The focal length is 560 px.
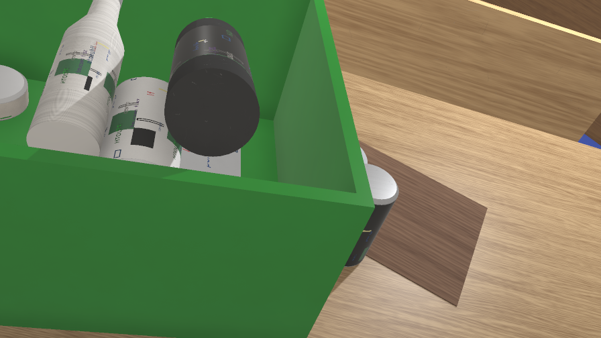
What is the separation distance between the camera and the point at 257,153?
805mm

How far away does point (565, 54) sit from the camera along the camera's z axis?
1139mm

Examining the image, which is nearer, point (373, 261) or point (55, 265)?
point (55, 265)

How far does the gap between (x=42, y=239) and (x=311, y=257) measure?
0.732ft

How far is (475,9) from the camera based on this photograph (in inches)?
43.21

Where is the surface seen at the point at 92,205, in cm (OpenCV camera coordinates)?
(-16.0, 2.8, 42.8)

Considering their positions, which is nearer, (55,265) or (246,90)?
(246,90)

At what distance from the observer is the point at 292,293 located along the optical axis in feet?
1.734

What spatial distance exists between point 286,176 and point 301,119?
8.0 centimetres

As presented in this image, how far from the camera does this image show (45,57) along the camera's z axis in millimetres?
766

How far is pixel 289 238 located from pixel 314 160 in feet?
0.495

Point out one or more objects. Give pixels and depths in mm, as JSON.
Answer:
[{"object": "bottle", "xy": [80, 84], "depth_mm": 494}]

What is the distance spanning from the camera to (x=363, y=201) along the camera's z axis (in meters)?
0.458

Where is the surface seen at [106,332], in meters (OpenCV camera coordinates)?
(-0.191, 0.160, 0.547)

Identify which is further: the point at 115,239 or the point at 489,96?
the point at 489,96

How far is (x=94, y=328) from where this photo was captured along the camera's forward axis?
1.777 feet

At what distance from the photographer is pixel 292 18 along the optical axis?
29.82 inches

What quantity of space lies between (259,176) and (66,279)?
1.089 feet
